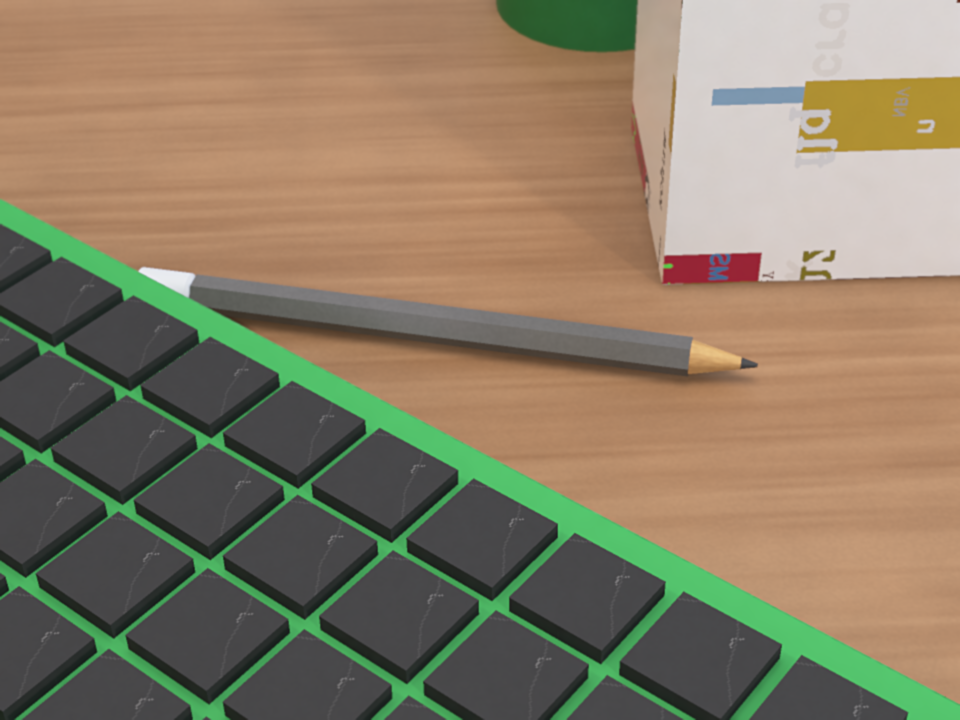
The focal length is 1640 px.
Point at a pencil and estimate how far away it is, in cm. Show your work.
Location: (452, 325)
Opposite edges: (173, 289), (757, 365)
Size in pixels = √((757 − 173)² + (365 − 289)²) = 589 px
Actual size ≈ 10.9 cm
Depth = focal length × actual size / size in pixels = 1640 × 10.9 / 589 = 30.3 cm
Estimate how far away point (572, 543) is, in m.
0.241
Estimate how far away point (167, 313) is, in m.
0.284
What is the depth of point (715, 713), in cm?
21.7
